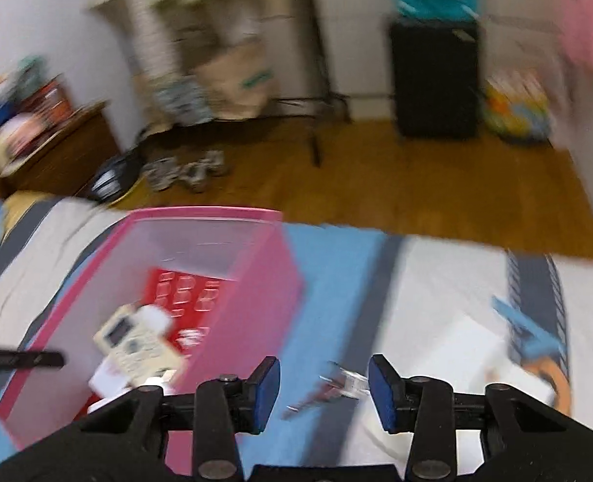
Of the spot at <28, 204> and the spot at <421, 272>, the one nearer the lens is the spot at <421, 272>.
Along the camera's viewing axis, the spot at <129, 166> is 1.14 m out.
Depth-wise, of the spot at <491, 138> and the flat white rectangular box seen at <464, 349>, the nearer is the flat white rectangular box seen at <464, 349>.
Relative to the camera, the spot at <270, 191> sits at a depth of 1.37 m.
From where the picture was taken, the spot at <239, 176> is about 1.50 m away.
The distance between the lens and the spot at <123, 131> is 1.68 m.
The distance separating the spot at <28, 204> and the spot at <239, 176> is roughly 0.86 m.
